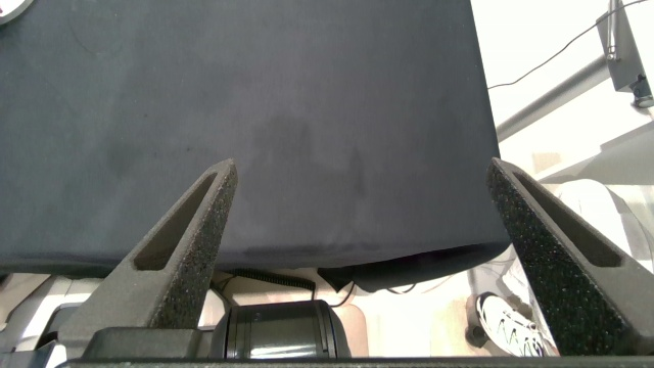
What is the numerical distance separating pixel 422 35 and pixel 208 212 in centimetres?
41.9

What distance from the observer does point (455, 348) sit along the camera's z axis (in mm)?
1065

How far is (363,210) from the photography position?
14.18 inches

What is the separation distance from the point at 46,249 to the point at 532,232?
379 millimetres

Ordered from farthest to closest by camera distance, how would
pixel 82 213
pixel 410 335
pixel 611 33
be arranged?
pixel 410 335, pixel 611 33, pixel 82 213

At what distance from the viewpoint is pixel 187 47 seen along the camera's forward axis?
373mm

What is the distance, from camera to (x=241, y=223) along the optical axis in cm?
33.5

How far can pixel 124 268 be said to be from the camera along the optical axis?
0.077m

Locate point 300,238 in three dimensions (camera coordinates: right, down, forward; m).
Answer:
(-0.031, 0.056, 0.341)

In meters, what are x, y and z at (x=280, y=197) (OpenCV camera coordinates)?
(-0.053, 0.014, 0.348)

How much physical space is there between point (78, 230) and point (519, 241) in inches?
14.15

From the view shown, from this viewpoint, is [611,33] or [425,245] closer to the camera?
[425,245]

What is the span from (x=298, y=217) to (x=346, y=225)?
0.169ft

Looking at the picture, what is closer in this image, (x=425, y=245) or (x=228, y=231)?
(x=228, y=231)

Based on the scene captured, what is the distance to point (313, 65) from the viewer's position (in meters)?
0.394

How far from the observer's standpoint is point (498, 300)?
3.455 feet

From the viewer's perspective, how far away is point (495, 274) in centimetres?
115.3

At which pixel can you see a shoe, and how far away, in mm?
(508,326), 981 mm
